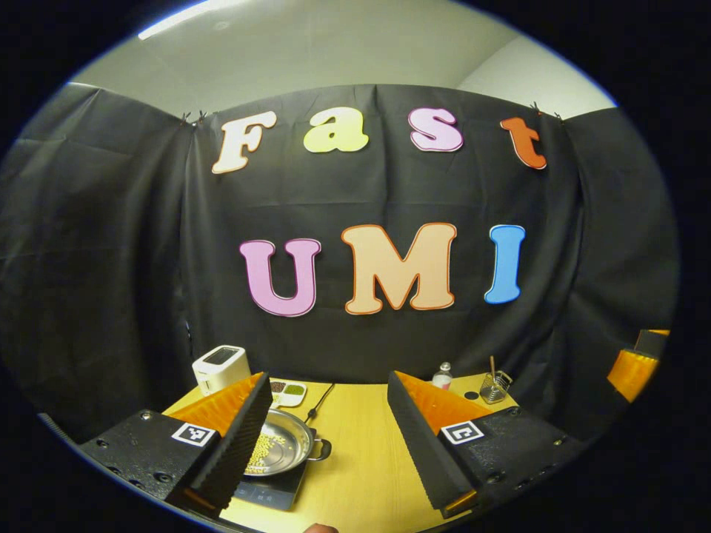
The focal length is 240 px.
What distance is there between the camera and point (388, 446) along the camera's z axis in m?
0.446

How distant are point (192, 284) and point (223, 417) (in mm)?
923

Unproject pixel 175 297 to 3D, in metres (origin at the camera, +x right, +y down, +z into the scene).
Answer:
(-0.743, 0.146, 0.772)

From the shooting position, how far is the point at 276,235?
0.759 meters

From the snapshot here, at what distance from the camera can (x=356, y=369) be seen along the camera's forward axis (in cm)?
75.2

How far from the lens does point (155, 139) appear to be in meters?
0.588

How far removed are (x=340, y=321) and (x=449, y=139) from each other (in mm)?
841

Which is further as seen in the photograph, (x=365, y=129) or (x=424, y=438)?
(x=365, y=129)

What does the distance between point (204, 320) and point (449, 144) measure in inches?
47.77

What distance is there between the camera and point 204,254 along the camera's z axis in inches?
31.18

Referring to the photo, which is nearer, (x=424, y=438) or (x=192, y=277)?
(x=424, y=438)

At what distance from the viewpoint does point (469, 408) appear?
8.8 centimetres

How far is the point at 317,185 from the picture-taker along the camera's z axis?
743 millimetres

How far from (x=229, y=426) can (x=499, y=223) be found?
2.815 feet

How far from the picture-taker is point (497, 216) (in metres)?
0.688

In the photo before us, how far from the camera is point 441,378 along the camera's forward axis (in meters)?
0.583

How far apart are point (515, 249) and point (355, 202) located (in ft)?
1.909

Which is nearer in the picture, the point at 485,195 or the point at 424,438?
the point at 424,438

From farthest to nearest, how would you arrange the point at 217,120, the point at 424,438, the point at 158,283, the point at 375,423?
1. the point at 217,120
2. the point at 158,283
3. the point at 375,423
4. the point at 424,438

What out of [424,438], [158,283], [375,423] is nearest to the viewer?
[424,438]

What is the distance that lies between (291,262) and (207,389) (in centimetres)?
55.8

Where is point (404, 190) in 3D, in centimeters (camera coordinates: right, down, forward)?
(16.3, -27.6, 71.9)

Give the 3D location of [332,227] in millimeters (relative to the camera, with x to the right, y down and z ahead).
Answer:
(-72, -140, 735)
